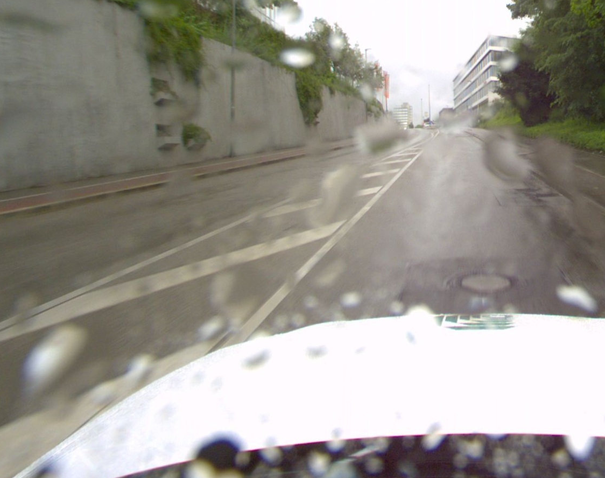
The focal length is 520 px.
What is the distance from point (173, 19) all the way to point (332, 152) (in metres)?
9.14

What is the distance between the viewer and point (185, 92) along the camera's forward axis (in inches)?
761

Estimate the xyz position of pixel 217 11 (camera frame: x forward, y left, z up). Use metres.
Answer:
(24.06, 3.81, 10.00)

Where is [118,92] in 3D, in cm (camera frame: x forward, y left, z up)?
(1631, 493, 412)

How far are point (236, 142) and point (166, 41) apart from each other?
5221 mm

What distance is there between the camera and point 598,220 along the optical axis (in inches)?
270

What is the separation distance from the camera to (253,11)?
27055 mm

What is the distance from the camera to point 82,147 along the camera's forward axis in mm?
15143

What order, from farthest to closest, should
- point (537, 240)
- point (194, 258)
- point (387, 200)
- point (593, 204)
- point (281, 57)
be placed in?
point (281, 57), point (387, 200), point (593, 204), point (194, 258), point (537, 240)

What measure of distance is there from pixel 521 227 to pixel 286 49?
89.4ft

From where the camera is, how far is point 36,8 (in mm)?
13755

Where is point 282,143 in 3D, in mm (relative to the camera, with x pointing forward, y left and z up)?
(27480, 875, 4676)

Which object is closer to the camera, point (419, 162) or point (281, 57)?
point (419, 162)

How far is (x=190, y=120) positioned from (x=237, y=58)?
5.01 metres

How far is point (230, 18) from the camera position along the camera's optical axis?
2470cm

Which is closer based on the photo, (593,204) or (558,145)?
(593,204)

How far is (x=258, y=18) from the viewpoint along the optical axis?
27605mm

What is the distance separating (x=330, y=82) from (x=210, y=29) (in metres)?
16.1

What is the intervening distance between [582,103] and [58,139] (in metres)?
17.3

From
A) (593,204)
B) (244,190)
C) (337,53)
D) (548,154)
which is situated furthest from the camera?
(337,53)

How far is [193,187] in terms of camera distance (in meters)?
13.9

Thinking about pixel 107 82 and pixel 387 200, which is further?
pixel 107 82

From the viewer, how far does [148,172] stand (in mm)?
17349
